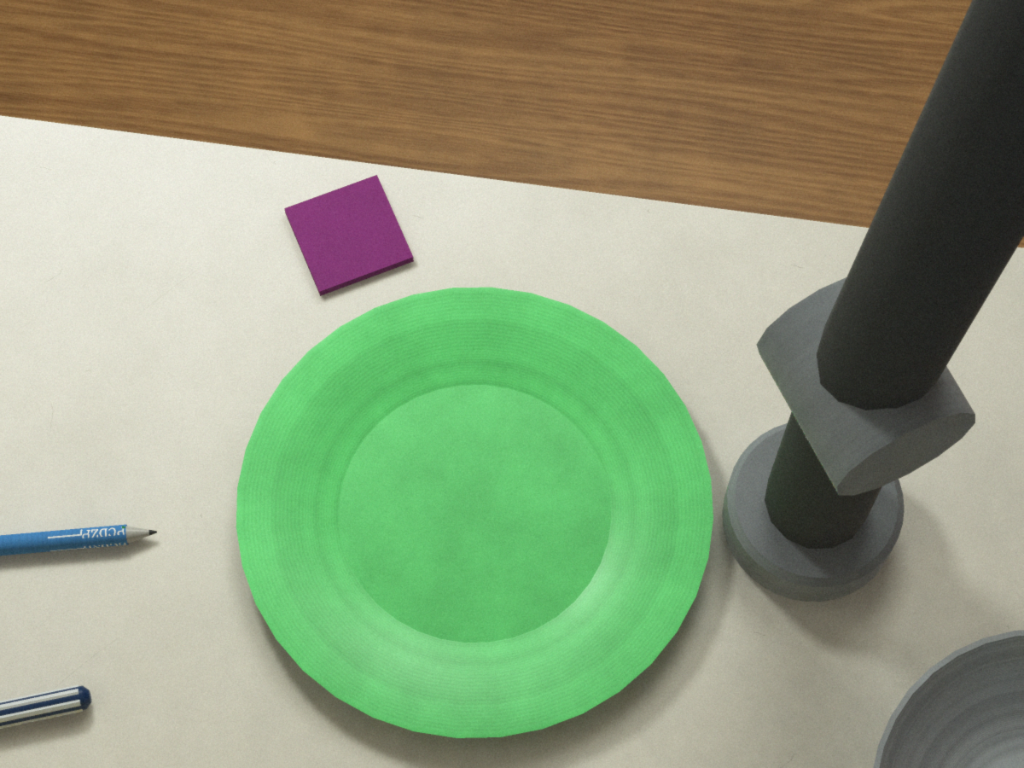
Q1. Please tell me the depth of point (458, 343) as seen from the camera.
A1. 1.2 m

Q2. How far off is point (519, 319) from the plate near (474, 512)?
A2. 0.1 m

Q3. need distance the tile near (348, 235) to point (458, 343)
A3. 0.1 m

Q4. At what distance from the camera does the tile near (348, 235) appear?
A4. 1.3 m

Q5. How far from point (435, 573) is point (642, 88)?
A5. 1.0 m

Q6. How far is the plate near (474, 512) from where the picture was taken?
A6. 1.2 m

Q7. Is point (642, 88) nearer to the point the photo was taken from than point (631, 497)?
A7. No

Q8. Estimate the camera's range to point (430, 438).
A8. 1.2 m

